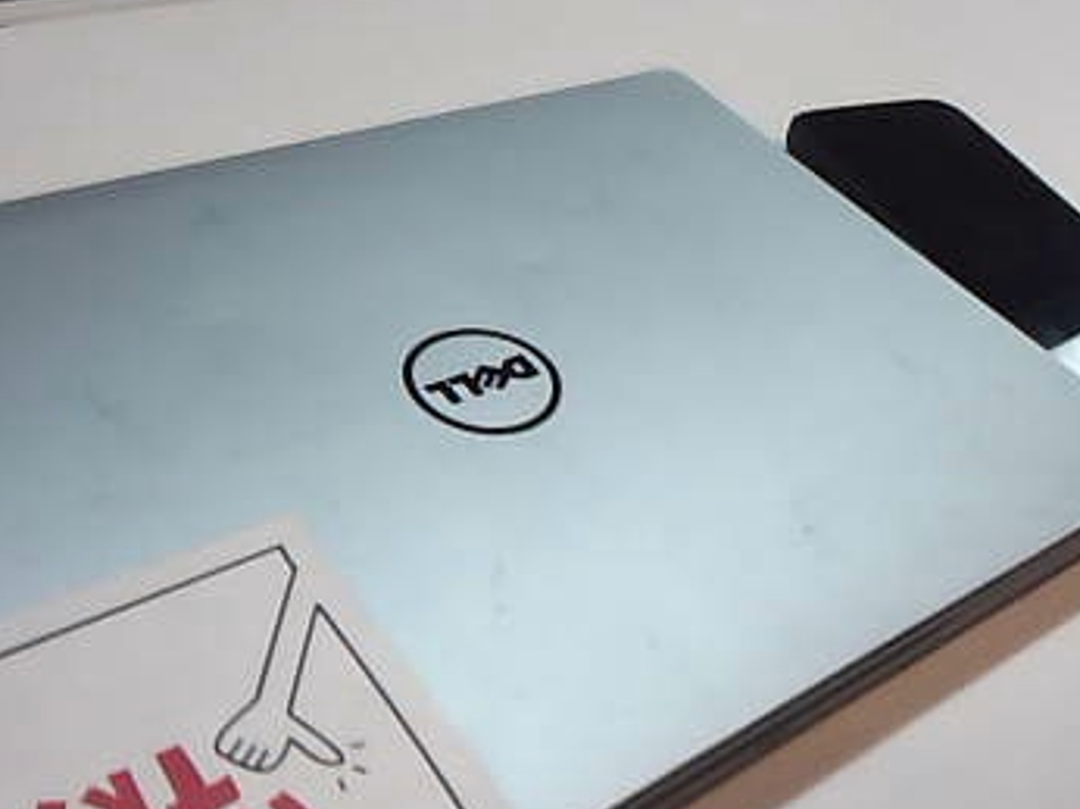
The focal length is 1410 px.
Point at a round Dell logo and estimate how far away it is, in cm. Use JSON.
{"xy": [476, 379], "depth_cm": 35.9}
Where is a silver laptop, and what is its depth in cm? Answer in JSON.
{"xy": [760, 460], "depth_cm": 35.7}
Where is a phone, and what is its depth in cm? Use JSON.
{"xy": [919, 163], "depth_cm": 51.4}
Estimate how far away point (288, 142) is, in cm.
46.4
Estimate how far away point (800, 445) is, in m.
0.36
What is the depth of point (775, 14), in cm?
61.6
